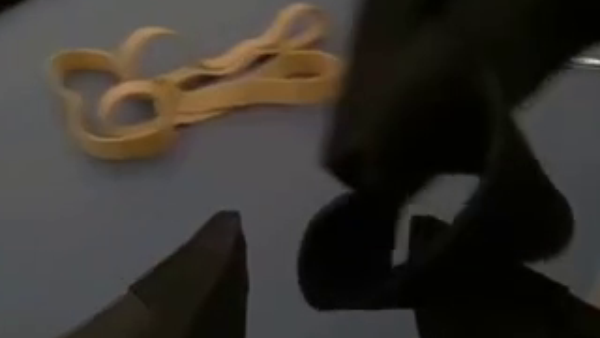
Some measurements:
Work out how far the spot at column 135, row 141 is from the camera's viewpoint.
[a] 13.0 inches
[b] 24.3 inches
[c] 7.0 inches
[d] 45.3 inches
a
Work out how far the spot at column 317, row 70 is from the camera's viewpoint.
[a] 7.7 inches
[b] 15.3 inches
b
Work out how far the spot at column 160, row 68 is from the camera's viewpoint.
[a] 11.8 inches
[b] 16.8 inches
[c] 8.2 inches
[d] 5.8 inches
b
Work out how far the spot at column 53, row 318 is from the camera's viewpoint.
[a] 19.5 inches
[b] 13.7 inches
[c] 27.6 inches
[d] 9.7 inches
d
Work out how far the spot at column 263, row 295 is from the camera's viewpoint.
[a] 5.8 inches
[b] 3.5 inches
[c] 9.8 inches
c
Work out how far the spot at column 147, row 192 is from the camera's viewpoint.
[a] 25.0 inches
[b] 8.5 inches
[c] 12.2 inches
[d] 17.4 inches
c
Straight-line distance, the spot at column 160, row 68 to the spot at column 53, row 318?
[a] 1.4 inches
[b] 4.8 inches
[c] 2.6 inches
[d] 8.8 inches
d
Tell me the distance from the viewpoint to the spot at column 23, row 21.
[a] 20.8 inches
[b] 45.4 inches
a
